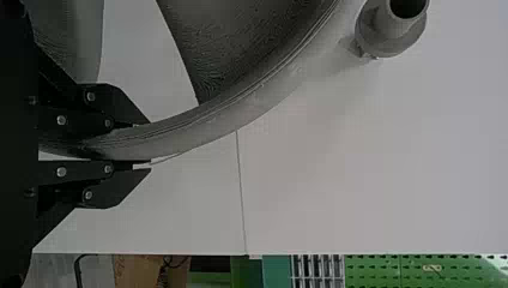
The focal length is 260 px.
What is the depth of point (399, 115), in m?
0.352
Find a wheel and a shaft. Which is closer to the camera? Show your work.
Wheel: at (210, 123), depth ≈ 10.8 cm
Shaft: at (392, 28), depth ≈ 25.2 cm
Depths: 10.8 < 25.2
Answer: wheel
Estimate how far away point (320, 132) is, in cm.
37.1
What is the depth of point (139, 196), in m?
0.429
